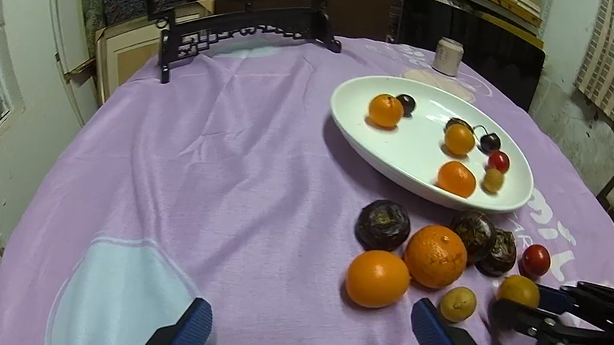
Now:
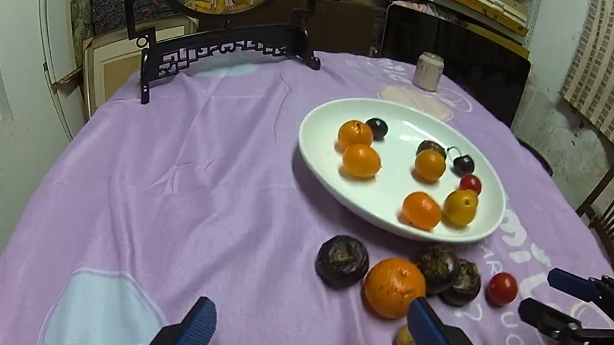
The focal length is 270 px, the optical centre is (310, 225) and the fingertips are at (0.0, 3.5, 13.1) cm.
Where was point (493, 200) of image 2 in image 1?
[521, 175]
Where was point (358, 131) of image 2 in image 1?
[389, 104]
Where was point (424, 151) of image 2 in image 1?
[453, 126]
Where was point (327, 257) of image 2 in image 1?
[368, 220]
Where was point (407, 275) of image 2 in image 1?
[449, 241]
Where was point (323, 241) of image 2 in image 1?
[361, 207]
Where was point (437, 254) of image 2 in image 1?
[472, 224]
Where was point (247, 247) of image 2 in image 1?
[284, 211]
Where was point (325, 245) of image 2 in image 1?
[365, 209]
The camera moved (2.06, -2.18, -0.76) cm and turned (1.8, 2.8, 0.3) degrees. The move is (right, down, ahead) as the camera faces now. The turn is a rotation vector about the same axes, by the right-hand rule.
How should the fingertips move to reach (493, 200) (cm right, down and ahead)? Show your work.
Same point in image 1: (521, 175)
Lens distortion: too large to triangulate
Depth ~ 26.9 cm
Right of the camera ~ 21.8 cm
Down from the camera ~ -3.0 cm
From the fingertips = (right, down, depth) - fingertips = (21.8, -3.0, 26.9) - (0.0, 3.5, 13.1) = (21.8, -6.5, 13.8) cm
Would the fingertips close on that exact spot? no
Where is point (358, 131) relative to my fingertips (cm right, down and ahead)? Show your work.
Same point in image 1: (389, 104)
Lens distortion: too large to triangulate
Depth ~ 28.5 cm
Right of the camera ~ 5.3 cm
Down from the camera ~ -10.5 cm
From the fingertips = (right, down, depth) - fingertips = (5.3, -10.5, 28.5) - (0.0, 3.5, 13.1) = (5.3, -14.0, 15.4) cm
Would the fingertips close on that exact spot? no
